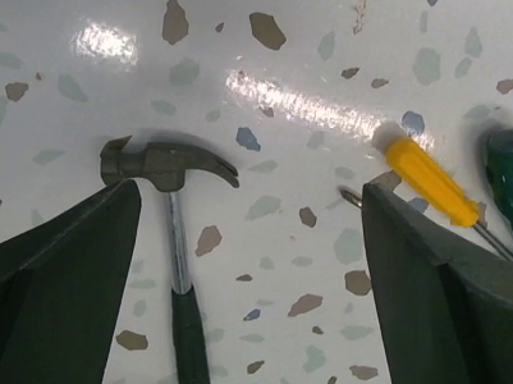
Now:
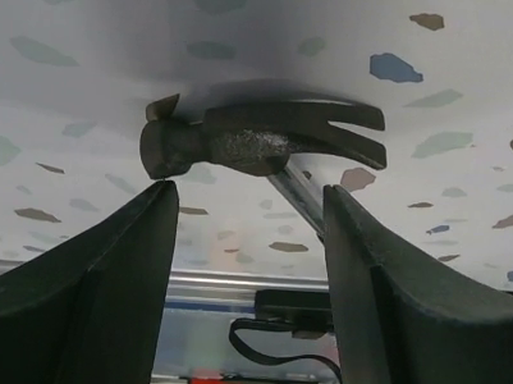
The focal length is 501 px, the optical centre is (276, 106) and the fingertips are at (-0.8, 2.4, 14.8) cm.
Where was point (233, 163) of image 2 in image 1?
[156, 179]
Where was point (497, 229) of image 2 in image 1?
[291, 318]
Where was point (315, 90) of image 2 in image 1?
[208, 144]
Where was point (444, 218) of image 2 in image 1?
[258, 297]
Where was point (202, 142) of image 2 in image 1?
[141, 164]
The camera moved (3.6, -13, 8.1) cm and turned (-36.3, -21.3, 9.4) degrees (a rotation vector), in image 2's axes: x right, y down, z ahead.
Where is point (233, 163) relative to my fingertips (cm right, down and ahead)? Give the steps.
Match in image 1: (156, 179)
Lens distortion: small
With the camera's turn undone = (156, 179) rotated by (36.3, 21.3, -9.4) degrees = (334, -157)
Shift in y = -157 - 163 = -320 px
Pixels from centre = -157 - 106 = -263 px
Depth = (focal length * move down - pixels from centre * move ahead) / shift = (501 * (-13) - (-263) * 8.1) / (-320) = (-6513 - (-2130.3)) / (-320) = -4382.7 / (-320) = 13.7 cm
Right of the camera = (x - centre x) * depth / focal length = (233 - 276) * 13.7 / 501 = -1.2 cm
Down from the camera = (y - centre y) * depth / focal length = (163 - 106) * 13.7 / 501 = 1.6 cm
Offset = (right, down, depth) - fingertips = (-1.2, 1.6, 13.7) - (-0.8, 2.4, 14.8) = (-0.4, -0.8, -1.1) cm
Between the fingers? maybe
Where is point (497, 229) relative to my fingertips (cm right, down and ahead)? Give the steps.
Match in image 1: (291, 318)
Lens distortion: small
With the camera's turn undone = (291, 318) rotated by (36.3, 21.3, -9.4) degrees = (498, -34)
Shift in y = -34 - 229 = -263 px
Pixels from centre = -34 - 106 = -140 px
Depth = (focal length * move down - pixels from centre * move ahead) / shift = (501 * (-13) - (-140) * 8.1) / (-263) = (-6513 - (-1134)) / (-263) = -5379 / (-263) = 20.5 cm
Right of the camera = (x - centre x) * depth / focal length = (497 - 276) * 20.5 / 501 = 9.0 cm
Down from the camera = (y - centre y) * depth / focal length = (229 - 106) * 20.5 / 501 = 5.0 cm
Offset = (right, down, depth) - fingertips = (9.0, 5.0, 20.5) - (-0.8, 2.4, 14.8) = (9.8, 2.6, 5.7) cm
Between the fingers? no
